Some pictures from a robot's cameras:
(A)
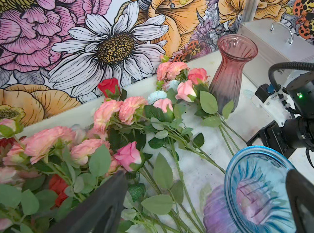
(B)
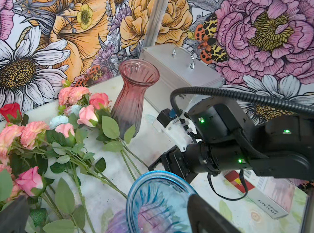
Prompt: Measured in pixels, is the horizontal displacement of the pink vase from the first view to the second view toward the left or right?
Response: left

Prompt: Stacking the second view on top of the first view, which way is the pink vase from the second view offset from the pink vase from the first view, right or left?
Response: left

